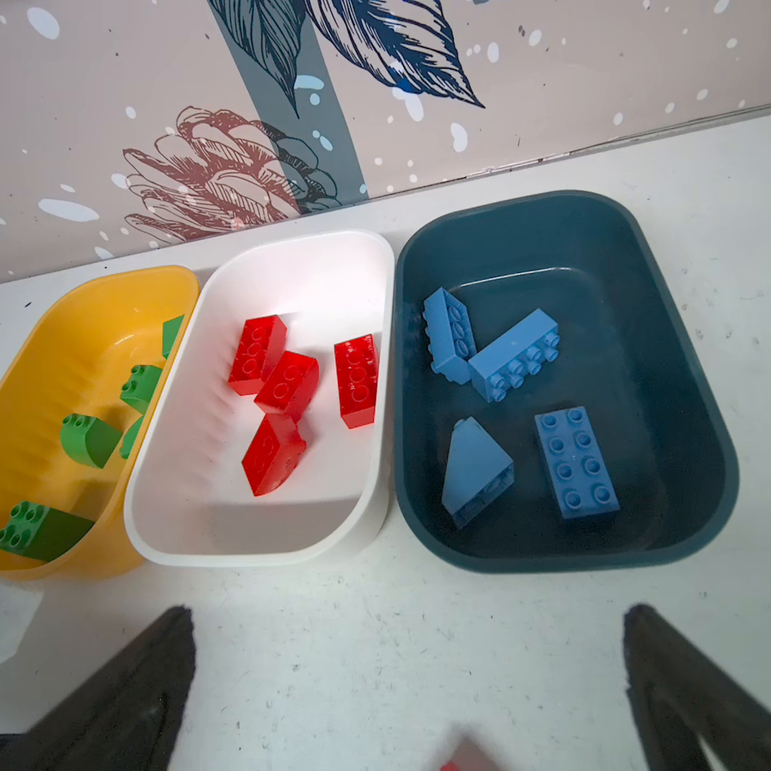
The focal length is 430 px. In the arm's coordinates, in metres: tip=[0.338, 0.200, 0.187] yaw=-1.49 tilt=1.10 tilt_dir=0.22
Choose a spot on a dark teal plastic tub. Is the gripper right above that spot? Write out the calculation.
Dark teal plastic tub: at (554, 252)
Where the gripper would land: (489, 670)
Error right in the picture ~ 0.084 m
Error up in the picture ~ 0.263 m
Picture right, in the arm's axes = (cos(yaw), sin(yaw)) = (cos(-1.49), sin(-1.49)) = (0.081, -0.997)
Picture up, in the arm's axes = (-sin(yaw), cos(yaw)) = (0.997, 0.081)
Move = error right * picture right + error up * picture up = 0.084 * (0.081, -0.997) + 0.263 * (0.997, 0.081) = (0.269, -0.062) m
New position = tip + move = (0.338, 0.200) + (0.269, -0.062) = (0.607, 0.138) m
Length of the move = sqrt(0.269**2 + (-0.062)**2) = 0.276 m
Lined up (within 0.02 m)? 0.276 >= 0.02, so no
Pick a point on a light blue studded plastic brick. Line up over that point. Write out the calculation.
Light blue studded plastic brick: at (584, 491)
Where the gripper would land: (489, 670)
Error right in the picture ~ 0.066 m
Error up in the picture ~ 0.080 m
Picture right, in the arm's axes = (cos(yaw), sin(yaw)) = (cos(-1.49), sin(-1.49)) = (0.081, -0.997)
Picture up, in the arm's axes = (-sin(yaw), cos(yaw)) = (0.997, 0.081)
Move = error right * picture right + error up * picture up = 0.066 * (0.081, -0.997) + 0.080 * (0.997, 0.081) = (0.085, -0.059) m
New position = tip + move = (0.338, 0.200) + (0.085, -0.059) = (0.423, 0.141) m
Length of the move = sqrt(0.085**2 + (-0.059)**2) = 0.103 m
Lined up already (within 0.02 m)? 0.103 >= 0.02, so no
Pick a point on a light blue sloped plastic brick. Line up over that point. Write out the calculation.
Light blue sloped plastic brick: at (451, 344)
Where the gripper would land: (489, 670)
Error right in the picture ~ -0.003 m
Error up in the picture ~ 0.179 m
Picture right, in the arm's axes = (cos(yaw), sin(yaw)) = (cos(-1.49), sin(-1.49)) = (0.081, -0.997)
Picture up, in the arm's axes = (-sin(yaw), cos(yaw)) = (0.997, 0.081)
Move = error right * picture right + error up * picture up = -0.003 * (0.081, -0.997) + 0.179 * (0.997, 0.081) = (0.178, 0.017) m
New position = tip + move = (0.338, 0.200) + (0.178, 0.017) = (0.516, 0.217) m
Length of the move = sqrt(0.178**2 + 0.017**2) = 0.179 m
Lined up already (within 0.02 m)? 0.179 >= 0.02, so no
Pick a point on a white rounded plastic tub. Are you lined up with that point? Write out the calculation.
White rounded plastic tub: at (319, 279)
Where the gripper would land: (489, 670)
Error right in the picture ~ -0.117 m
Error up in the picture ~ 0.276 m
Picture right, in the arm's axes = (cos(yaw), sin(yaw)) = (cos(-1.49), sin(-1.49)) = (0.081, -0.997)
Picture up, in the arm's axes = (-sin(yaw), cos(yaw)) = (0.997, 0.081)
Move = error right * picture right + error up * picture up = -0.117 * (0.081, -0.997) + 0.276 * (0.997, 0.081) = (0.266, 0.139) m
New position = tip + move = (0.338, 0.200) + (0.266, 0.139) = (0.604, 0.339) m
Length of the move = sqrt(0.266**2 + 0.139**2) = 0.300 m
Lined up (within 0.02 m)? 0.300 >= 0.02, so no
